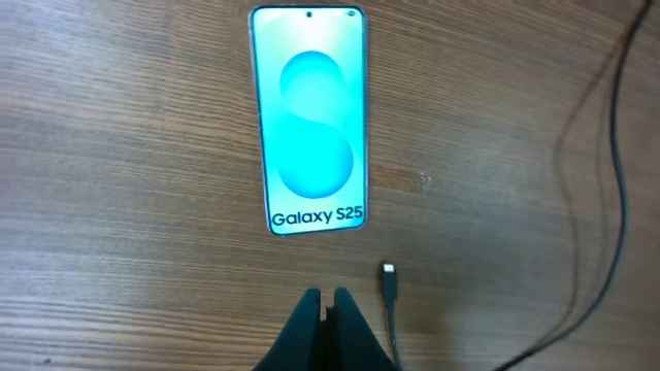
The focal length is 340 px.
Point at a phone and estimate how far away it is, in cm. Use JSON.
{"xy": [307, 37], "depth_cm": 20.1}
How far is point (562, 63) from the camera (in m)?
0.25
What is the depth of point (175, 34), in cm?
19.5
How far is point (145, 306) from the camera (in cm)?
23.4
